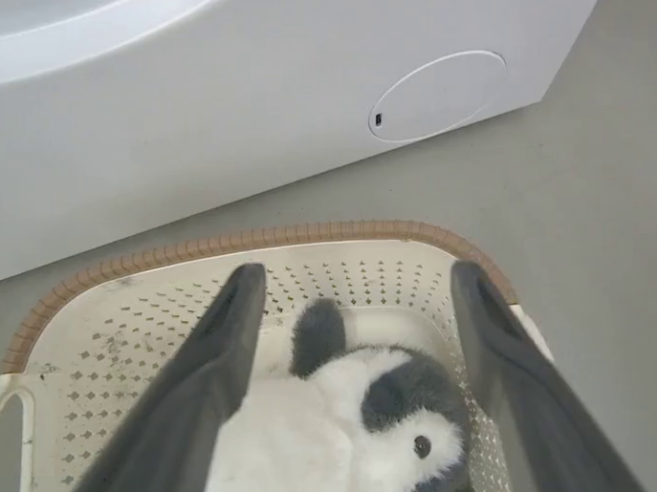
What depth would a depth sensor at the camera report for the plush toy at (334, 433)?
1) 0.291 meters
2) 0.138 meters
1) 0.291 meters
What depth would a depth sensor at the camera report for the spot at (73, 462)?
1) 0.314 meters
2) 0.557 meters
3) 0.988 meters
1) 0.314 meters
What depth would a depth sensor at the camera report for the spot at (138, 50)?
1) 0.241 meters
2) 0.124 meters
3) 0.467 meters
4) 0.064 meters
1) 0.241 meters
